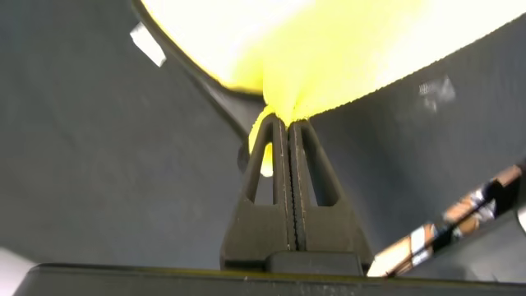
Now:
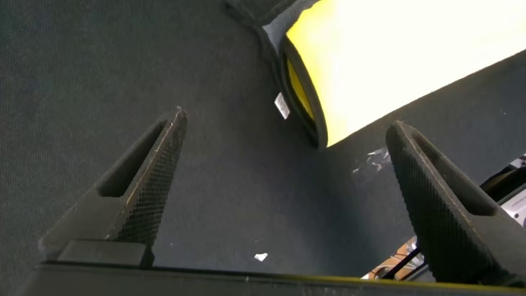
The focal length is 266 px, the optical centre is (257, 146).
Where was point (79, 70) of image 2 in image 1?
[61, 27]
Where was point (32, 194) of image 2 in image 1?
[51, 165]
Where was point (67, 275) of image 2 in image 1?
on the gripper
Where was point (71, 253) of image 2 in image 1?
on the gripper
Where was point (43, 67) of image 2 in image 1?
[24, 28]
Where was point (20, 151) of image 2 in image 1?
[28, 124]
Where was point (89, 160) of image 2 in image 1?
[95, 127]
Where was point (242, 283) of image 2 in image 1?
on the gripper
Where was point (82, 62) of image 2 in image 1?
[61, 17]
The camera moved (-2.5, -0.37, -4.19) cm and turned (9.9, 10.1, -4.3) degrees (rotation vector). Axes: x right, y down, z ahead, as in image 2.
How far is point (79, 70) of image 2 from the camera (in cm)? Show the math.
Match in image 1: (61, 27)
Lens distortion: small
With the camera's turn undone = (61, 27) rotated by (-9.9, -10.1, 4.3) degrees = (5, 48)
Parallax in x = 5 − 79 = -74 px
Pixels from centre = 5 − 257 = -252 px
Depth = (focal length × move right − pixels from centre × move ahead) / parallax = (266 × (-2.5) − (-252) × (-4.19)) / (-74) = (-665 − 1055.88) / (-74) = -1720.88 / (-74) = 23.3 cm
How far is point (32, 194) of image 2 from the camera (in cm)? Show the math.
Match in image 1: (51, 165)
Lens distortion: small
With the camera's turn undone = (51, 165) rotated by (-9.9, -10.1, 4.3) degrees = (-47, 199)
Parallax in x = -47 − 32 = -79 px
Pixels from centre = -47 − 257 = -304 px
Depth = (focal length × move right − pixels from centre × move ahead) / parallax = (266 × (-2.5) − (-304) × (-4.19)) / (-79) = (-665 − 1273.76) / (-79) = -1938.76 / (-79) = 24.5 cm
